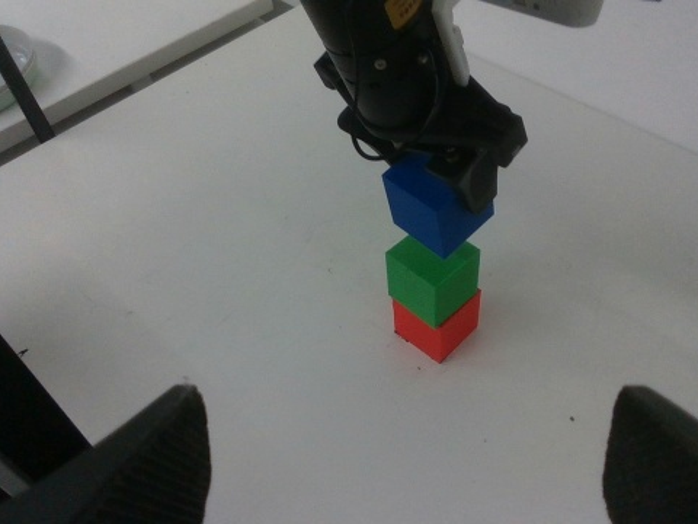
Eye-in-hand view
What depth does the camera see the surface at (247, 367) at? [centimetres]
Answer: roughly 53.7 cm
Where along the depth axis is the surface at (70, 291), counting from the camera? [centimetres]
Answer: roughly 60.3 cm
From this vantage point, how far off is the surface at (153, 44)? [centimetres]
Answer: roughly 87.3 cm
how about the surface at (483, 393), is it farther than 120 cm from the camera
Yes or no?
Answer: no
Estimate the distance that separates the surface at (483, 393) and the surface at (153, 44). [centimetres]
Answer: roughly 64.3 cm
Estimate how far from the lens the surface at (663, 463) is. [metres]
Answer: roughly 0.097 m
